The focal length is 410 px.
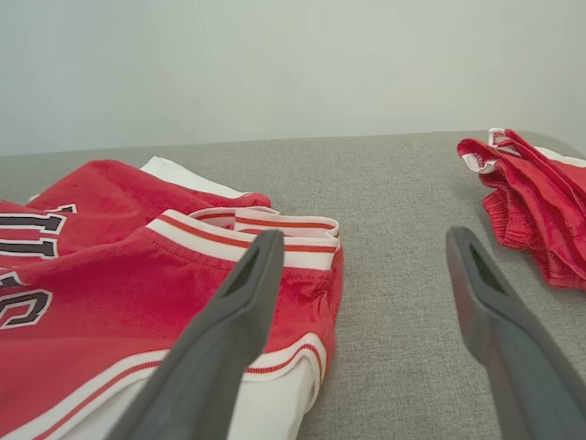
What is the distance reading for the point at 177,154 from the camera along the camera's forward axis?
0.461 meters

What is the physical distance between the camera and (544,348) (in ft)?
0.211

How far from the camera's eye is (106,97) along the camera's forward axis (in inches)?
26.08

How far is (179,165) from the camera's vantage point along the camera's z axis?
399mm

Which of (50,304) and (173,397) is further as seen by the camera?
(50,304)

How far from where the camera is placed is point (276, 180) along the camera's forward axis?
38.1cm

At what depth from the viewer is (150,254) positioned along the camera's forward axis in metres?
0.228

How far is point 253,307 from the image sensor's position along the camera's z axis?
8.8 cm

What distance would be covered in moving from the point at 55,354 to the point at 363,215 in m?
0.209

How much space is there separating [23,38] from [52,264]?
1.738 feet

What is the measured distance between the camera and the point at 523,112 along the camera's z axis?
0.625 m

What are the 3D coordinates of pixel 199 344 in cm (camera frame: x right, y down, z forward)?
(-1.7, 2.3, 7.9)

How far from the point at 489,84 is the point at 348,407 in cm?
59.3

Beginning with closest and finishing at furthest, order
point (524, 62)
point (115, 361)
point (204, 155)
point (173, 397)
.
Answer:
1. point (173, 397)
2. point (115, 361)
3. point (204, 155)
4. point (524, 62)

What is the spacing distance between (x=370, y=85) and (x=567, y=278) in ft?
1.579

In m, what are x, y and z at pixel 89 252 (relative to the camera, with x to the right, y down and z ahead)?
(-0.104, 0.017, 0.235)

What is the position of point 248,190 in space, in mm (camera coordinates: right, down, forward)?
(-37, -26, 370)

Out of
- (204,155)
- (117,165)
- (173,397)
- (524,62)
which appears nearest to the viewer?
(173,397)

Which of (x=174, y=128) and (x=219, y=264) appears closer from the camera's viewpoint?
(x=219, y=264)

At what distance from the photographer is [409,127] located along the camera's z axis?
2.139ft

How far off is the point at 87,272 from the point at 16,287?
1.65 inches

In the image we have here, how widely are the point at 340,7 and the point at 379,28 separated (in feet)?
0.205
